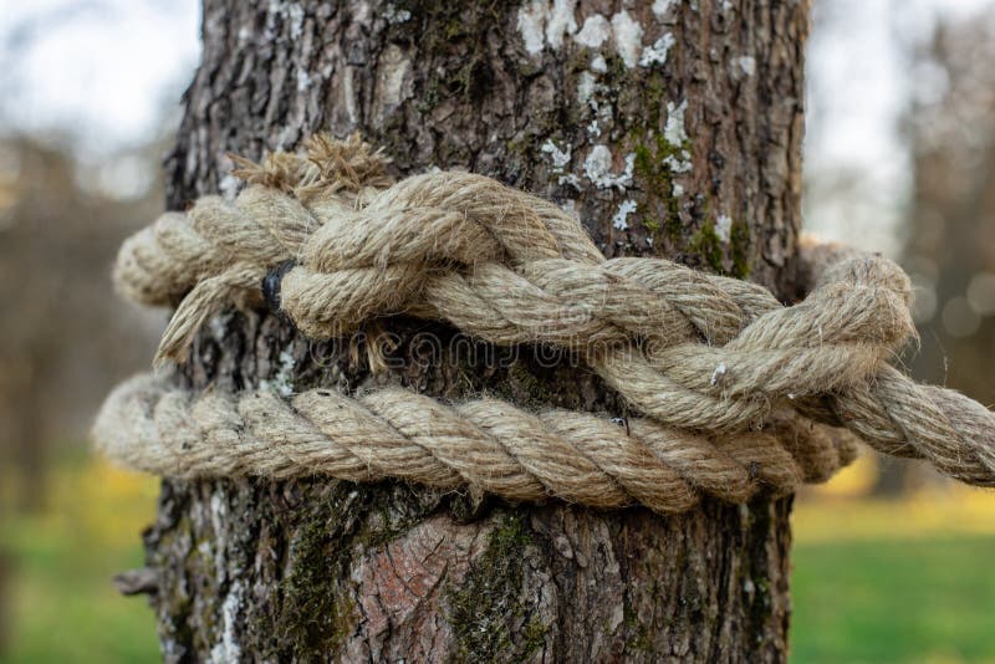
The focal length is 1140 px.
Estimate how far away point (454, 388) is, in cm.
49.1
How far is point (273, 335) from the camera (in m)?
0.525
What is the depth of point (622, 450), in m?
0.468
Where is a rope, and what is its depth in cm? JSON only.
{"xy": [455, 444], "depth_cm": 46.7}
